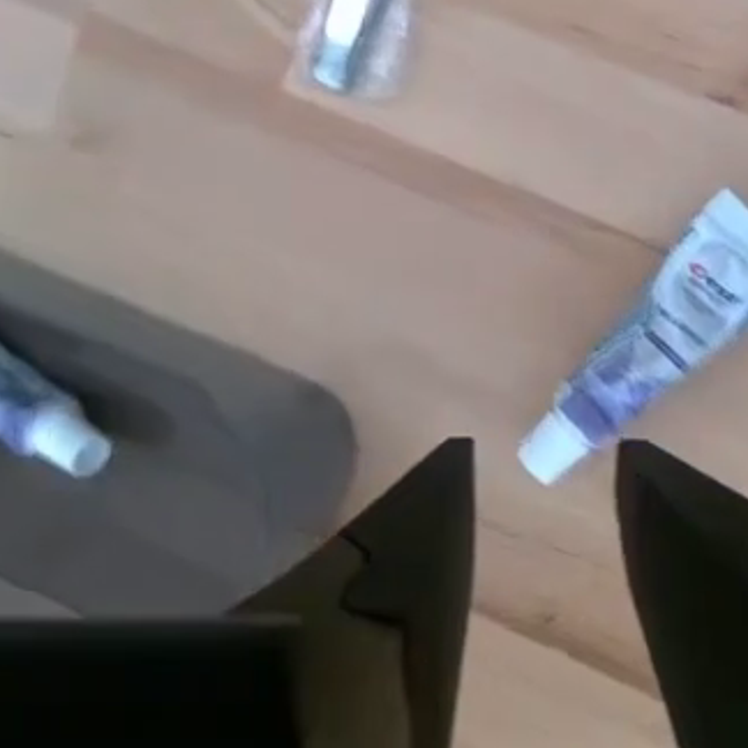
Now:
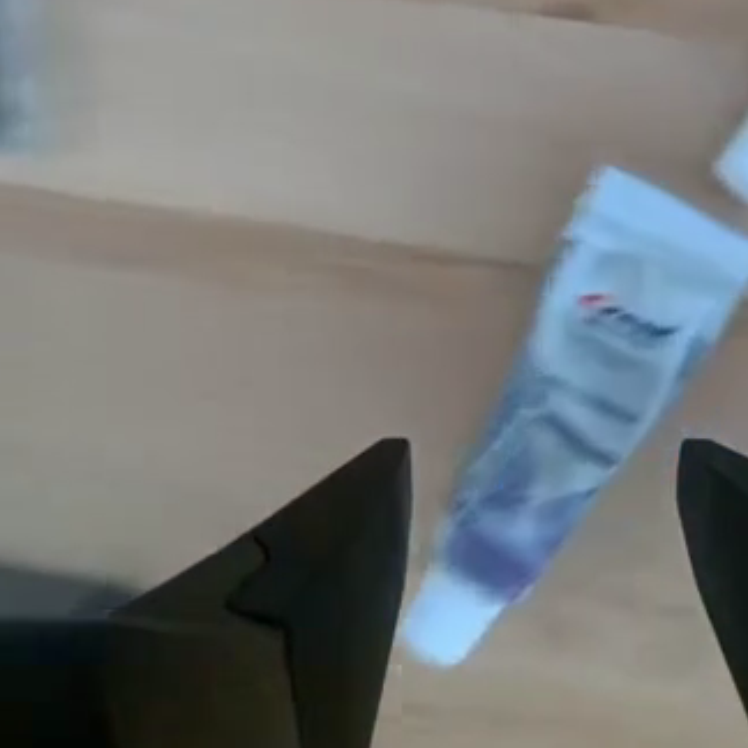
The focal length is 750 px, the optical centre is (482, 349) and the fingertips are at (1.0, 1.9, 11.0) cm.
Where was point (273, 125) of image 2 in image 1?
[528, 125]
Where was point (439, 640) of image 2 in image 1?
[543, 466]
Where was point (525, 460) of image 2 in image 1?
[629, 354]
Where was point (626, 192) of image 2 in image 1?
[731, 207]
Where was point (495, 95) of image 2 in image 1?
[666, 137]
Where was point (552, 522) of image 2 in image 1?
[640, 396]
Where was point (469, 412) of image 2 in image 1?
[594, 327]
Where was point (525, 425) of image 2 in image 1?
[634, 335]
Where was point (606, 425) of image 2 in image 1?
[686, 344]
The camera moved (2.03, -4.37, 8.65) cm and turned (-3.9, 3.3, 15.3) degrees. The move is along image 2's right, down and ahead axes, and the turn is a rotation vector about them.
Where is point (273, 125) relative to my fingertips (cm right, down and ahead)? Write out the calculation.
Same point in image 1: (528, 125)
Lens distortion: small
With the camera's turn undone = (528, 125) rotated by (3.9, -3.3, -15.3) degrees = (417, 70)
Parallax in x = 417 - 273 = 144 px
Pixels from centre = 417 - 482 = -65 px
Depth = (focal length * move right - pixels from centre * move ahead) / parallax = (750 * 2.03 - (-65) * 8.65) / 144 = (1522.5 - (-562.25)) / 144 = 2084.75 / 144 = 14.5 cm
Right of the camera = (x - centre x) * depth / focal length = (273 - 482) * 14.5 / 750 = -4.0 cm
Down from the camera = (y - centre y) * depth / focal length = (125 - 349) * 14.5 / 750 = -4.3 cm
Offset = (right, down, depth) - fingertips = (-4.0, -4.3, 14.5) - (1.0, 1.9, 11.0) = (-5.0, -6.2, 3.5) cm
If I closed now, would that point be between the fingertips? no
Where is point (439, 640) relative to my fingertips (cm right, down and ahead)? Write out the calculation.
Same point in image 1: (543, 466)
Lens distortion: small
With the camera's turn undone = (543, 466) rotated by (3.9, -3.3, -15.3) degrees = (521, 400)
Parallax in y = 400 - 640 = -240 px
Pixels from centre = 400 - 349 = 51 px
Depth = (focal length * move down - pixels from centre * move ahead) / parallax = (750 * (-4.37) - 51 * 8.65) / (-240) = (-3277.5 - 441.15) / (-240) = -3718.65 / (-240) = 15.5 cm
Right of the camera = (x - centre x) * depth / focal length = (439 - 482) * 15.5 / 750 = -0.9 cm
Down from the camera = (y - centre y) * depth / focal length = (640 - 349) * 15.5 / 750 = 6.0 cm
Offset = (right, down, depth) - fingertips = (-0.9, 6.0, 15.5) - (1.0, 1.9, 11.0) = (-1.9, 4.1, 4.5) cm
If I closed now, would that point be between the fingertips? no
